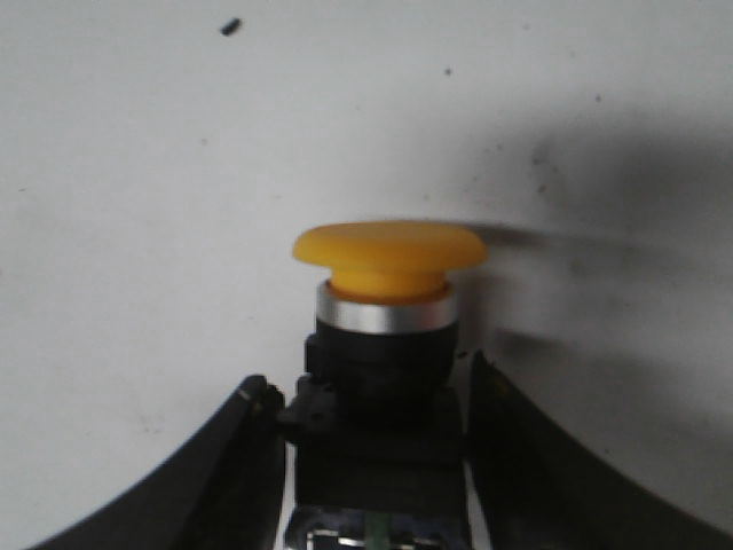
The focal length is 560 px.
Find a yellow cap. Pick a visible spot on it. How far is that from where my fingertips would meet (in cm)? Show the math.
Where the fingertips would meet: pixel (377, 416), depth ≈ 11.7 cm
Yellow cap: pixel (383, 262), depth ≈ 9.7 cm
Forward = object depth − fingertip depth = 9.7 − 11.7 = -2.0 cm
Right of the fingertips ≈ 0.0 cm
Down from the fingertips ≈ -3.2 cm
Distance = √(forward² + right² + down²) = √((-2.0)² + 0.0² + (-3.2)²) = 3.8 cm
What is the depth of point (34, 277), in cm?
17.8
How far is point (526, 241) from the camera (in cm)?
13.2
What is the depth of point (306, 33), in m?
0.144
